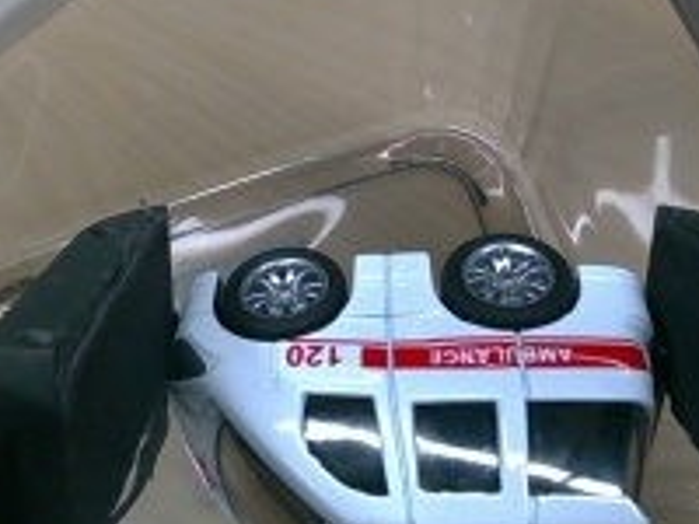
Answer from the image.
[INFO] the upturned toy ambulance at (428, 431) or the point at (648, 183) in front: the upturned toy ambulance at (428, 431)
[INFO] sensor-to-point at (501, 179) distance: 24cm
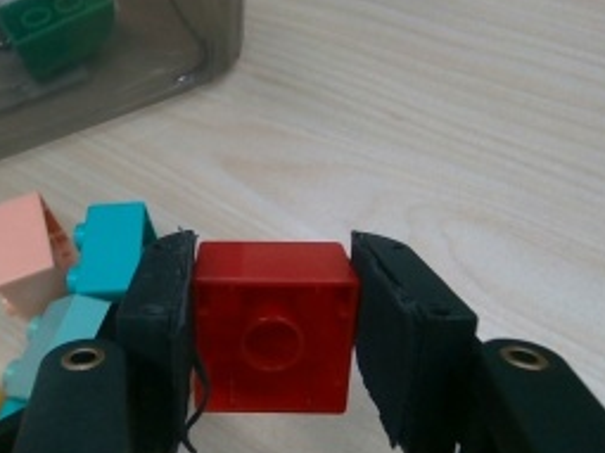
[INFO] the point at (378, 292) or the pink brick at (20, 245) in front: the point at (378, 292)
[INFO] sensor-to-red brick at (274, 326) distance: 9cm
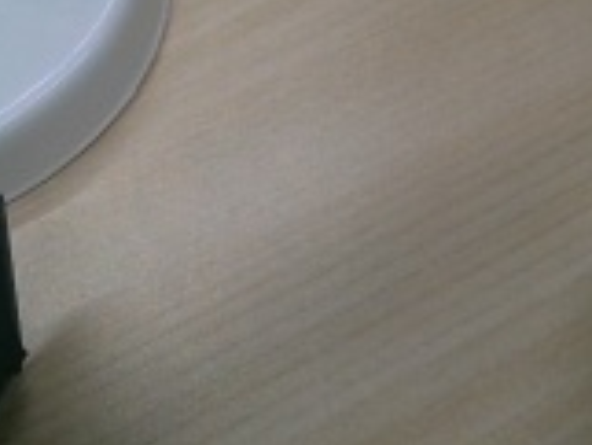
[INFO] sensor-to-point at (435, 159) distance: 12cm
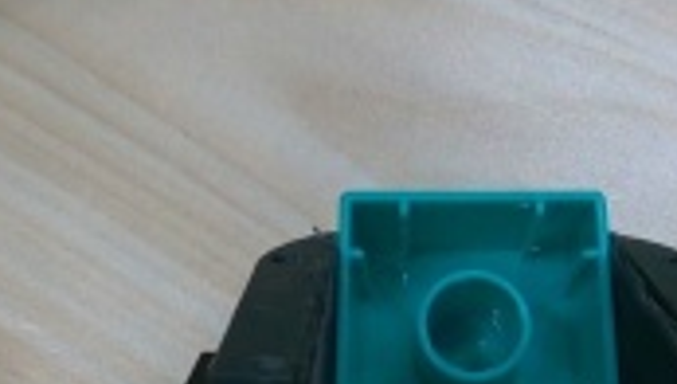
[INFO] sensor-to-point at (451, 9) distance: 14cm
